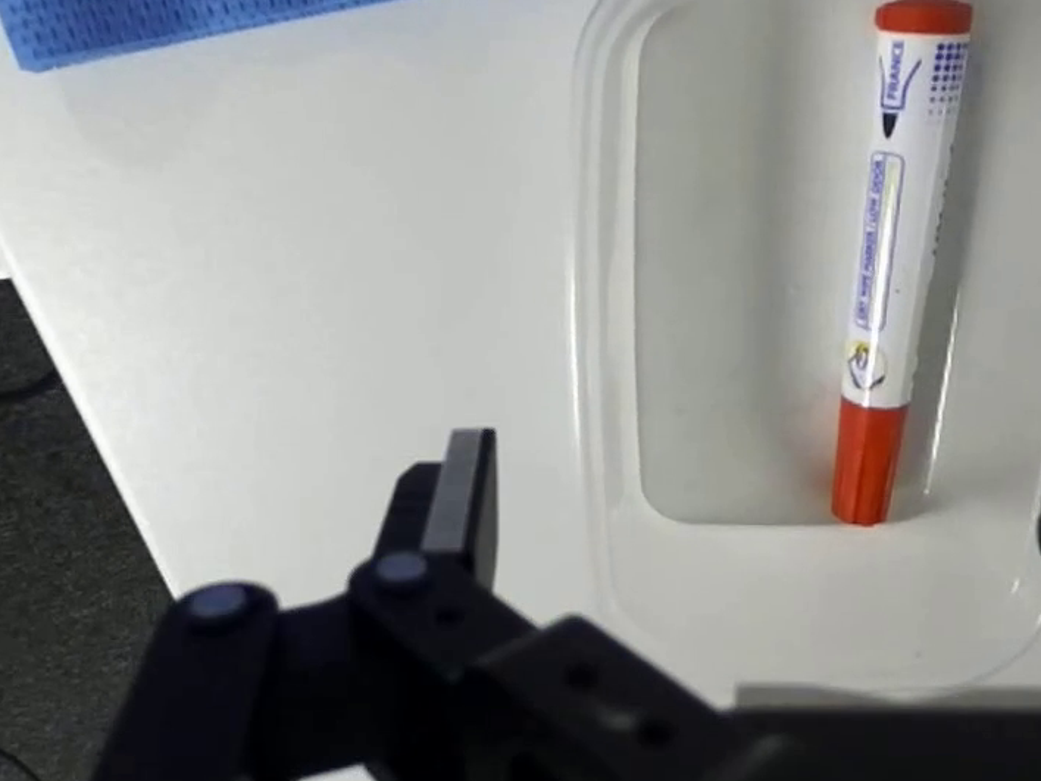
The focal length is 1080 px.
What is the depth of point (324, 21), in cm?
26.1
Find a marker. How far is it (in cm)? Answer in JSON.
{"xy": [925, 22], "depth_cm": 24.8}
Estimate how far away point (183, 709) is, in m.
0.094
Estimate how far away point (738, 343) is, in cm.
29.1
